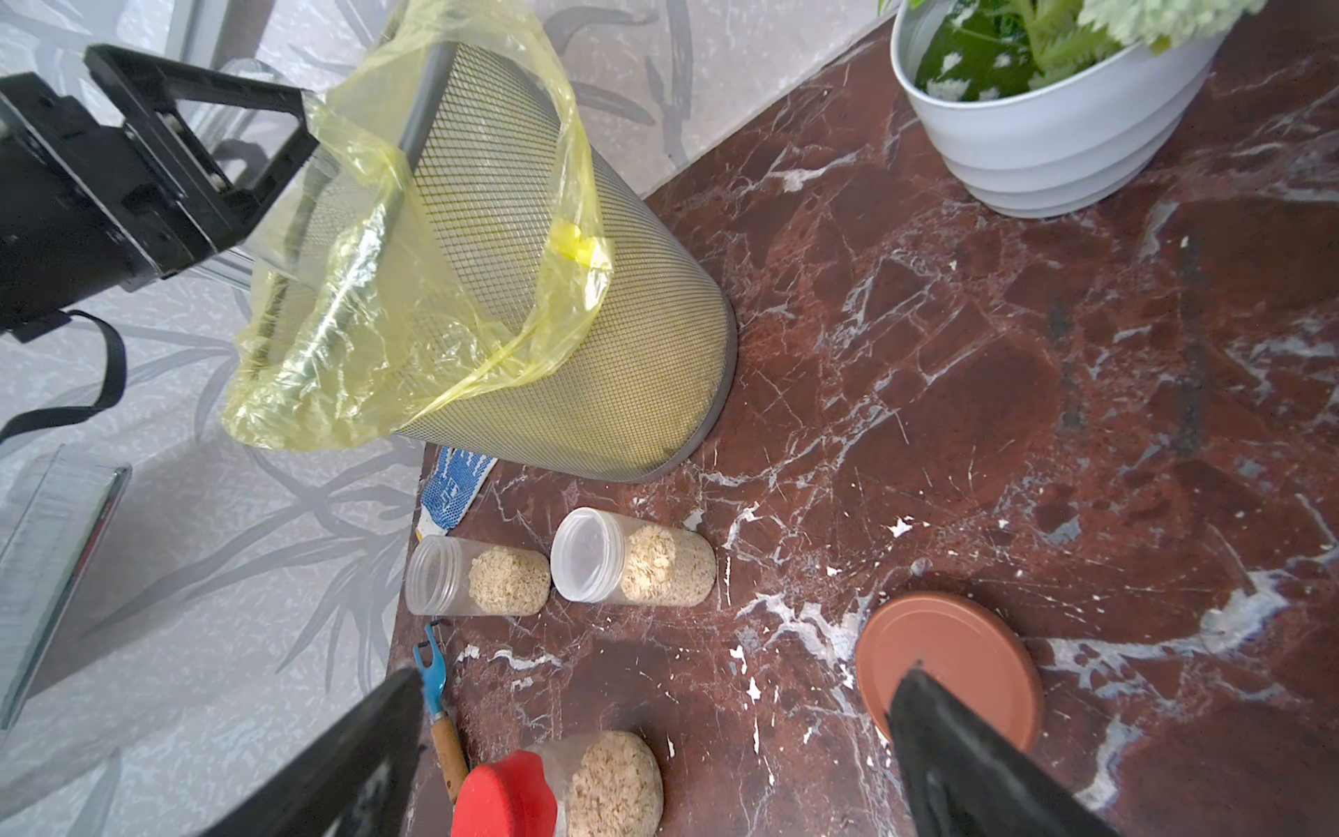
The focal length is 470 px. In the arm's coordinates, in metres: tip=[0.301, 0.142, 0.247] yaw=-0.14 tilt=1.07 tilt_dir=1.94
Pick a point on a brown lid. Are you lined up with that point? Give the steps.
Brown lid: pixel (932, 629)
Where the gripper would land if it went straight down: (944, 662)
Offset right in the image ~ 0.002 m
Offset up in the image ~ 0.015 m
Image right, in the arm's axes = (cos(yaw), sin(yaw)) = (cos(-0.14), sin(-0.14)) = (0.990, -0.140)
Image up, in the arm's axes = (-sin(yaw), cos(yaw)) = (0.140, 0.990)
Move = offset right * image right + offset up * image up = 0.002 * (0.990, -0.140) + 0.015 * (0.140, 0.990) = (0.004, 0.015) m
Target = tip + move = (0.301, 0.142) + (0.004, 0.015) = (0.305, 0.157) m
Distance to move = sqrt(0.004**2 + 0.015**2) = 0.016 m
Lined up (within 0.02 m)? 0.016 < 0.02, so yes
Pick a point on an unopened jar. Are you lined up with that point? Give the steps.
Unopened jar: pixel (579, 786)
Where the gripper would land if it went straight down: (944, 662)
Offset right in the image ~ -0.206 m
Offset up in the image ~ -0.072 m
Image right, in the arm's axes = (cos(yaw), sin(yaw)) = (cos(-0.14), sin(-0.14)) = (0.990, -0.140)
Image up, in the arm's axes = (-sin(yaw), cos(yaw)) = (0.140, 0.990)
Move = offset right * image right + offset up * image up = -0.206 * (0.990, -0.140) + (-0.072) * (0.140, 0.990) = (-0.214, -0.042) m
Target = tip + move = (0.301, 0.142) + (-0.214, -0.042) = (0.087, 0.100) m
Distance to move = sqrt((-0.214)**2 + (-0.042)**2) = 0.218 m
Lined up (within 0.02 m)? 0.218 >= 0.02, so no
